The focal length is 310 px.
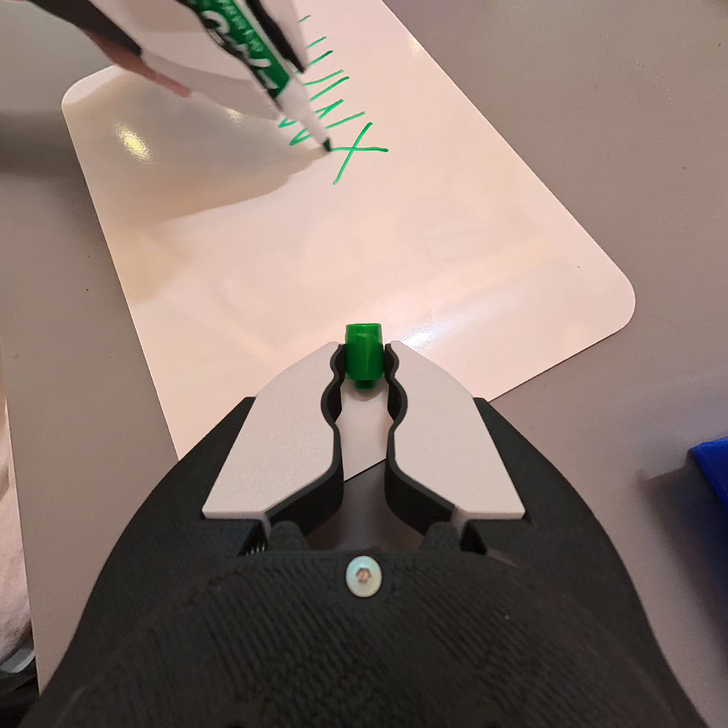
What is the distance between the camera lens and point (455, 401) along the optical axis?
9.4 centimetres

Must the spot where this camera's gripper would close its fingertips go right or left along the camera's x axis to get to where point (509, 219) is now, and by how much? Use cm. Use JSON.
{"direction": "right", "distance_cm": 7.8}

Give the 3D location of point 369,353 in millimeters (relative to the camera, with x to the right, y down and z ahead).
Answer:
(2, -4, 129)

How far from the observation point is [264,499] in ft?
0.215

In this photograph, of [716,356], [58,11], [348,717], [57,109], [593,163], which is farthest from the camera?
[57,109]

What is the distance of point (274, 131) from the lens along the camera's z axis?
0.630 feet

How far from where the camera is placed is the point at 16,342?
167 millimetres

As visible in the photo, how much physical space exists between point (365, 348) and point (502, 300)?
77mm

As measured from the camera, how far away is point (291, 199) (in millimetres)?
178

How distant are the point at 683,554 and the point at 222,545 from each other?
0.560 feet

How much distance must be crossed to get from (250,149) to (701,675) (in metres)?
0.322

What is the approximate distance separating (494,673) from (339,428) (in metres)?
0.106

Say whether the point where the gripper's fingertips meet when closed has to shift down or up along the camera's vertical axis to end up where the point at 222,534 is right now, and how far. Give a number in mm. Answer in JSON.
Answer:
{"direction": "down", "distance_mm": 41}

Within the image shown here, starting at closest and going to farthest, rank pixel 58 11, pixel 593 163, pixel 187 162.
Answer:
pixel 58 11 → pixel 593 163 → pixel 187 162

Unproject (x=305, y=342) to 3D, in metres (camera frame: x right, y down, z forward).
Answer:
(-0.030, -0.011, 0.155)

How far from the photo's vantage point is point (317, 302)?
0.524 feet

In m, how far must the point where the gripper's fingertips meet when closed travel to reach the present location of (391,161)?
0.118

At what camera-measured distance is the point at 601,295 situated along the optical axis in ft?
0.491

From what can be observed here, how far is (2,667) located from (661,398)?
47.3cm

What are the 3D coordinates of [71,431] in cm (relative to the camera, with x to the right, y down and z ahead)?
(-14.5, 3.4, 15.2)

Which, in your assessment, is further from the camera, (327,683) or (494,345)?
(494,345)

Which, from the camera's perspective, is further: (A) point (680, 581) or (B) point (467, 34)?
(B) point (467, 34)

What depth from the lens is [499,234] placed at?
6.39 inches

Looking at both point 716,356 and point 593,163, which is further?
point 593,163

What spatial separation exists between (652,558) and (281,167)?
0.863ft

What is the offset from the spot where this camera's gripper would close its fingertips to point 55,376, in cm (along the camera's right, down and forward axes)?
(-16.2, 1.4, 1.5)

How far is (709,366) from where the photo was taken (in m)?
0.138
